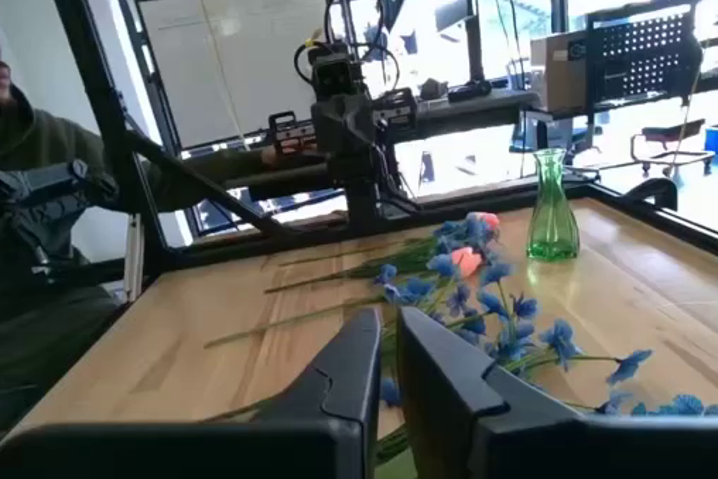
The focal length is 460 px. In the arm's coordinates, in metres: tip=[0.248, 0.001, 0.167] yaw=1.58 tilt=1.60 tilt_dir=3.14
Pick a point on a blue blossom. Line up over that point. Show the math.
Blue blossom: pixel (629, 362)
Going straight down, the gripper lands: below the image
Error right in the image ≈ 0.174 m
Error up in the image ≈ 0.202 m
Image right, in the arm's axes = (cos(yaw), sin(yaw)) = (cos(1.58), sin(1.58)) = (-0.009, 1.000)
Image up, in the arm's axes = (-sin(yaw), cos(yaw)) = (-1.000, -0.009)
Move = error right × image right + error up × image up = 0.174 × (-0.009, 1.000) + 0.202 × (-1.000, -0.009) = (-0.204, 0.172) m
New position = tip + move = (0.248, 0.001) + (-0.204, 0.172) = (0.044, 0.173) m
Distance to move = √((-0.204)² + 0.172²) = 0.267 m
Lined up already (within 0.02 m)? 0.267 ≥ 0.02, so no
